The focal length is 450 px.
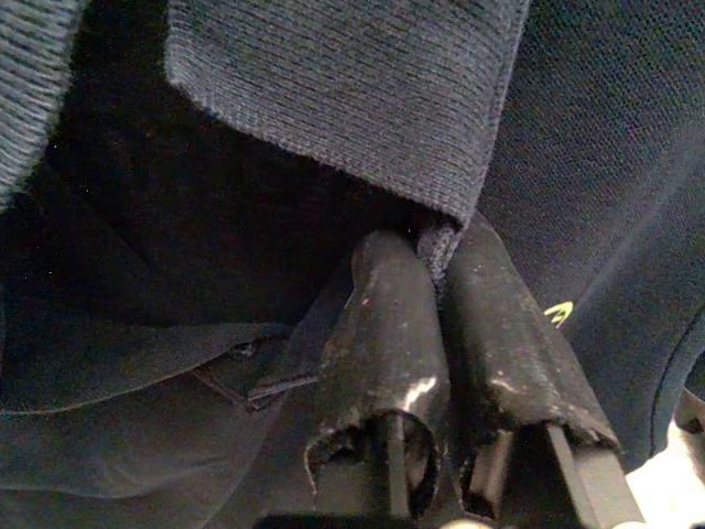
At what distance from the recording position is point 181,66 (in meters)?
0.06

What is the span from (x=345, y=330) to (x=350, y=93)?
33 mm

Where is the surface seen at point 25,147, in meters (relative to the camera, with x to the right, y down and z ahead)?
(-0.047, -0.016, 0.063)

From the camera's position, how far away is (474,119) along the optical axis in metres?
0.07

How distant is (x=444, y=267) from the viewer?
6.9 centimetres

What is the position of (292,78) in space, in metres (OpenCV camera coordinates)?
(-0.008, -0.025, 0.062)

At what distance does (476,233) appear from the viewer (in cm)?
7.5

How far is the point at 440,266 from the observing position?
0.07 m

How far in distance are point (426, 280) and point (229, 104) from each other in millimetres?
39

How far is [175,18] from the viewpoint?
0.198 ft

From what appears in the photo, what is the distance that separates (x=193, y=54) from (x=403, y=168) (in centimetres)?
3.4

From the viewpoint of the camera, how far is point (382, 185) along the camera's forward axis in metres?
0.07

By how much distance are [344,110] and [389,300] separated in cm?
2.8

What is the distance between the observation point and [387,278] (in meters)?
0.06

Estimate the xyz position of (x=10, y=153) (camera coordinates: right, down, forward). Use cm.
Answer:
(-4.9, -1.5, 6.3)

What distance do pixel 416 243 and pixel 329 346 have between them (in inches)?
0.88

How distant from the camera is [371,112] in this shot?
2.52 inches
